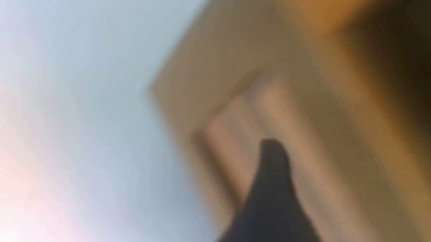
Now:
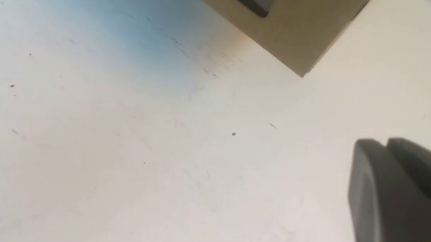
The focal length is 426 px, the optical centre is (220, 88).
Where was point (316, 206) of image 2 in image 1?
out of view
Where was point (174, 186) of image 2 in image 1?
out of view
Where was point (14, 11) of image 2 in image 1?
[43, 210]
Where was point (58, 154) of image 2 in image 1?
out of view
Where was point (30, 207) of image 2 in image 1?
out of view
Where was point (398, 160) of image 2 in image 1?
on the gripper
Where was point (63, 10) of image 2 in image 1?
[99, 217]
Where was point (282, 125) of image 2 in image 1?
out of view
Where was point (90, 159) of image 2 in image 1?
out of view
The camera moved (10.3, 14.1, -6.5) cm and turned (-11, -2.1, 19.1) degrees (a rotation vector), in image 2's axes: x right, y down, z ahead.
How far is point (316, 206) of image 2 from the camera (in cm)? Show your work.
Same point in image 1: out of view, so can't triangulate
Depth by eye ≈ 39.6 cm
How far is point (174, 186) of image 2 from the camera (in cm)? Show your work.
Same point in image 1: out of view, so can't triangulate
Depth by eye ≈ 36.0 cm
